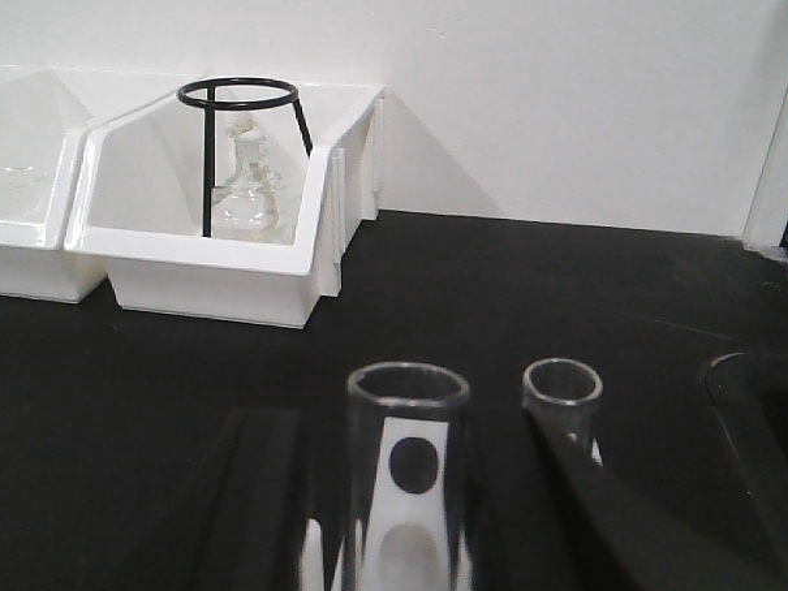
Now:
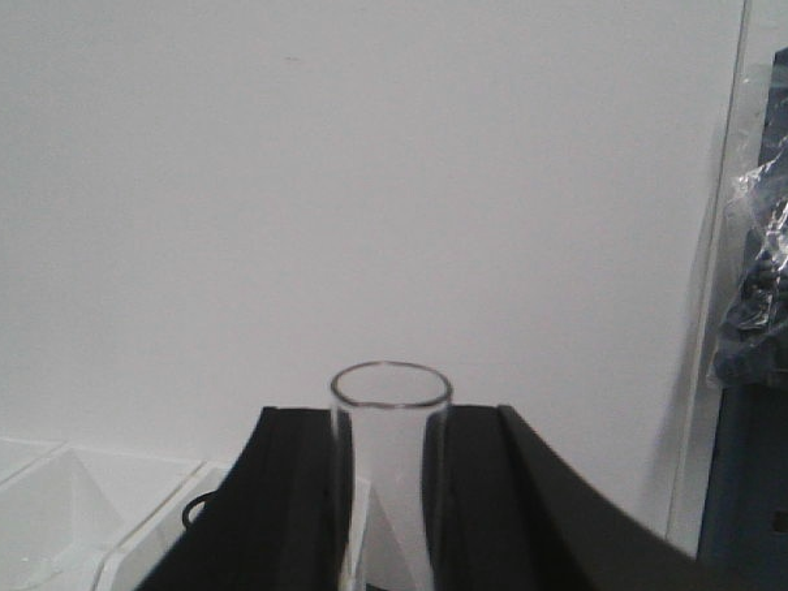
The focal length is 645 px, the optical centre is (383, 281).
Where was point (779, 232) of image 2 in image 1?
out of view
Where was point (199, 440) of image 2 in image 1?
[195, 48]
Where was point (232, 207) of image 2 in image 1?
out of view
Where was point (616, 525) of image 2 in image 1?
on the gripper
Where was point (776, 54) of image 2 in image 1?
out of view
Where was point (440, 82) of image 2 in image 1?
out of view
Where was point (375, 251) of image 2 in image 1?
out of view
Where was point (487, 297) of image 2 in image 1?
out of view
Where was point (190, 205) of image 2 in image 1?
out of view
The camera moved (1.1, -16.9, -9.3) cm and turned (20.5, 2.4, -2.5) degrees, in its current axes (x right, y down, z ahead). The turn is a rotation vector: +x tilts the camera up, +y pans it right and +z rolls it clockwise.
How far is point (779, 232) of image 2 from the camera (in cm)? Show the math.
In image 1: out of view, so can't triangulate
Estimated depth ≈ 52.2 cm
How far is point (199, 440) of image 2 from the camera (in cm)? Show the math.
In image 1: (195, 48)
Lens distortion: small
Without the rotation = (195, 48) rotated by (-20.5, -2.4, 2.5) degrees = (183, 279)
Shift in y = 279 - 440 = -161 px
Pixels from centre = 279 - 281 = -2 px
Depth = (focal length · move down - pixels from centre · move ahead) / shift = (645 · (-16.9) - (-2) · (-9.3)) / (-161) = (-10900.5 - 18.6) / (-161) = -10919.1 / (-161) = 67.8 cm
